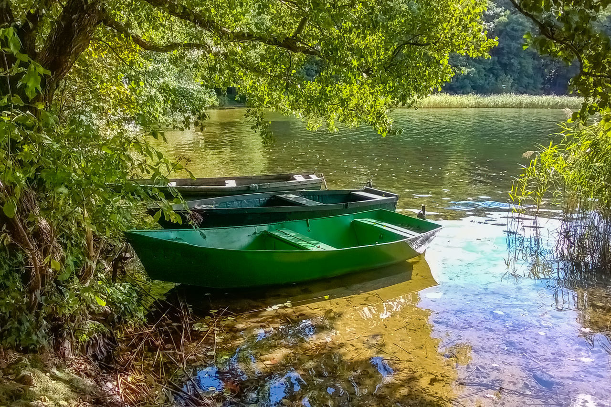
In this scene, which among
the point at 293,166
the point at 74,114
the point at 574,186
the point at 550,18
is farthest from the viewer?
the point at 293,166

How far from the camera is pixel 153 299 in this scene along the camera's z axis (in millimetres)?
5715

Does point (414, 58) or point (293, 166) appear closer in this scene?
point (414, 58)

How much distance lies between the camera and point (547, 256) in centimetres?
794

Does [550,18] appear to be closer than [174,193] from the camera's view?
Yes

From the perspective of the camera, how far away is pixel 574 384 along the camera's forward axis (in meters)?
4.41

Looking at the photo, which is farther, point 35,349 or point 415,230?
point 415,230

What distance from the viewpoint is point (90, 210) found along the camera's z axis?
316 centimetres

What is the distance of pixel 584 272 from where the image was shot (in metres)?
7.12

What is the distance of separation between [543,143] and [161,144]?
17940mm

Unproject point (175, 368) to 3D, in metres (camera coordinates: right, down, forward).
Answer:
(-1.24, 1.58, 4.29)

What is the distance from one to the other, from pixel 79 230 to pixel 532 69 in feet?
201

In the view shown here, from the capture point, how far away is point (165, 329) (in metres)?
4.98

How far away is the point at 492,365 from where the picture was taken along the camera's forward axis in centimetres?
471

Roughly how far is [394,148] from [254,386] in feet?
57.4

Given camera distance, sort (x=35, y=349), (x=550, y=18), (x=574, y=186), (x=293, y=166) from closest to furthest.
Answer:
(x=550, y=18), (x=35, y=349), (x=574, y=186), (x=293, y=166)

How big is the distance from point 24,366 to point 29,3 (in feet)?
9.18

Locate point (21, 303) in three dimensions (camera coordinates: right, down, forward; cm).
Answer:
(-201, 71, 317)

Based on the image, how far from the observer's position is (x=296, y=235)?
691cm

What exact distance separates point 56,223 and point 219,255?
2.56m

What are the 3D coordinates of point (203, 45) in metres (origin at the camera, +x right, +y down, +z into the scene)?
(-1.40, -2.16, 6.14)

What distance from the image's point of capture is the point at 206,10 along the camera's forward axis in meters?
5.25

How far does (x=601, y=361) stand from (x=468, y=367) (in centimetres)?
152
